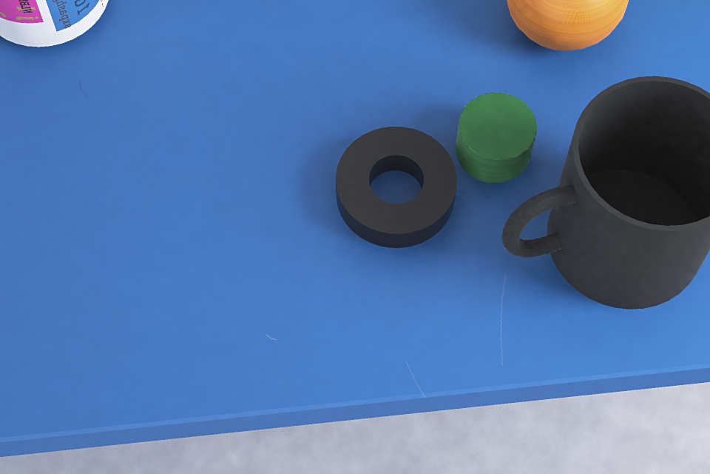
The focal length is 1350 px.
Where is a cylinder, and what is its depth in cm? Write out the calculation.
Pixel: (495, 137)
Opposite edges: (485, 180), (505, 93)
Size in the image = √((505 - 485)² + (180 - 93)²) = 89 px
Real size ≈ 5.3 cm
Depth = focal length · real size / size in the image = 1350 · 5.3 / 89 = 80.4 cm
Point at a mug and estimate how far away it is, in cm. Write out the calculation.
Pixel: (640, 178)
Opposite edges: (576, 290), (693, 85)
Size in the image = √((693 - 576)² + (290 - 85)²) = 236 px
Real size ≈ 13.4 cm
Depth = focal length · real size / size in the image = 1350 · 13.4 / 236 = 76.7 cm
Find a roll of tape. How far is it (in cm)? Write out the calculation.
Pixel: (408, 159)
Opposite edges: (396, 127), (396, 247)
Size in the image = 247 - 127 = 120 px
Real size ≈ 7.3 cm
Depth = focal length · real size / size in the image = 1350 · 7.3 / 120 = 82.1 cm
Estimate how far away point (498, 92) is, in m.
0.796
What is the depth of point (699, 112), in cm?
72.4
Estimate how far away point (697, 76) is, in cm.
83.6
